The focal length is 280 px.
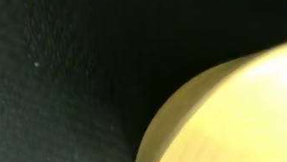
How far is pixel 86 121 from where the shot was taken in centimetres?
12.1

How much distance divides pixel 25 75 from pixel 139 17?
0.054 m

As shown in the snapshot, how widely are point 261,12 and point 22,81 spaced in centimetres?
10.7

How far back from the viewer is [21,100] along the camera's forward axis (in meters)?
0.115

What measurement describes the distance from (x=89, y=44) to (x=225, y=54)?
60 millimetres

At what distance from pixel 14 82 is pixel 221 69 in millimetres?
88

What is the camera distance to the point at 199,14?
12.1 cm

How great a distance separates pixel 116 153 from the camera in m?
0.125

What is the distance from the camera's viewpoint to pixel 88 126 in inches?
4.78

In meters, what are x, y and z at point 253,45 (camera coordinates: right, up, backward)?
(0.049, 0.016, -0.126)

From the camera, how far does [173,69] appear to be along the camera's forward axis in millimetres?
123

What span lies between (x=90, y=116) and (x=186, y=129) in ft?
0.137

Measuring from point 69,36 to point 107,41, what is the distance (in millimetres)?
16

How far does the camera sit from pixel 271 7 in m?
0.124

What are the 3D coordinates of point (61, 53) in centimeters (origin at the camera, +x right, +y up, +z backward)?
(-3.5, 1.2, -11.5)

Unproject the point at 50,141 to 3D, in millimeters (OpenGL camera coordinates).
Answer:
(-41, -27, -120)

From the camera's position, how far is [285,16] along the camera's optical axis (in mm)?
126

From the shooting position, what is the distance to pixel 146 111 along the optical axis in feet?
0.407
